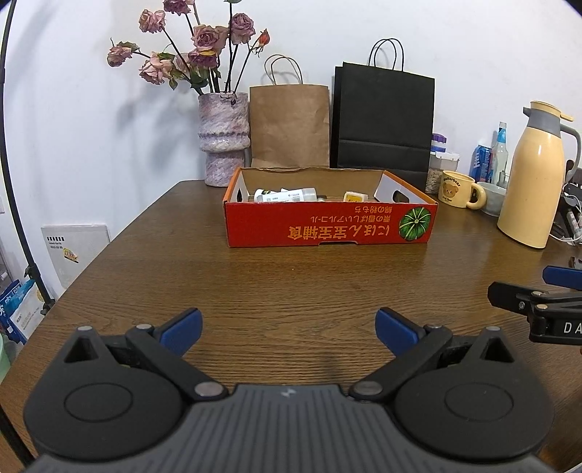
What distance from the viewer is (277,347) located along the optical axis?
0.231 m

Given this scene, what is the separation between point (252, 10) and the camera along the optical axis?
1.766 ft

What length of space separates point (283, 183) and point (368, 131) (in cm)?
25.5

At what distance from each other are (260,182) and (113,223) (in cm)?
63.0

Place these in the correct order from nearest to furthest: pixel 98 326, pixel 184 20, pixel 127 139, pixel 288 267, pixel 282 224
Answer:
pixel 98 326 < pixel 288 267 < pixel 282 224 < pixel 184 20 < pixel 127 139

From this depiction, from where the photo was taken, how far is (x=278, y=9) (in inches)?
21.21

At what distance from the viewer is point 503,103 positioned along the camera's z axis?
0.630 m

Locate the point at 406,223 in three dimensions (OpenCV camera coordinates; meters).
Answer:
(0.181, -0.029, 0.394)

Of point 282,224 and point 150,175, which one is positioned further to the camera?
point 150,175

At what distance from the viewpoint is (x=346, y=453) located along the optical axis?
3.9 cm

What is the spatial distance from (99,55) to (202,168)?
0.563 m

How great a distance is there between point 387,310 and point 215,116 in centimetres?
59.6

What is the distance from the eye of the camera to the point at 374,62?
61.4 cm

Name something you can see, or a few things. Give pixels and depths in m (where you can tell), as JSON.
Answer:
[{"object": "small yellow packet", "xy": [354, 197]}, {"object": "white bottle", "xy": [288, 195], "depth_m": 0.371}, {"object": "worktop", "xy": [291, 281], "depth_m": 0.322}, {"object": "shallow red cardboard box", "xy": [327, 227], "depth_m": 0.385}]

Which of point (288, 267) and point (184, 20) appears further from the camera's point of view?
point (184, 20)

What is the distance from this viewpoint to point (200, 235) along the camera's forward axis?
0.426 m

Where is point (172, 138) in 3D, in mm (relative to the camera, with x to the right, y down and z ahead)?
(-346, -308, 712)

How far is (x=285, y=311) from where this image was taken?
27.5 cm
